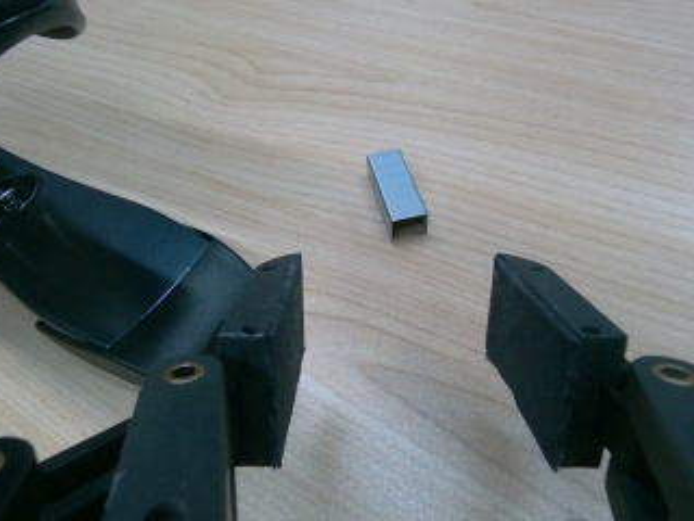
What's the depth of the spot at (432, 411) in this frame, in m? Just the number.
0.122
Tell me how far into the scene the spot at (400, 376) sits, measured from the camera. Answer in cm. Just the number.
12.9
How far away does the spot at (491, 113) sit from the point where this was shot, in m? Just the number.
0.198
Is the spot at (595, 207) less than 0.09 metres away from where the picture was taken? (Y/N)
N.
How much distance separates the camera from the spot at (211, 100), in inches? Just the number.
8.9
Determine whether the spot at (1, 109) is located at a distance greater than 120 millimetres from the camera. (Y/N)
Y.
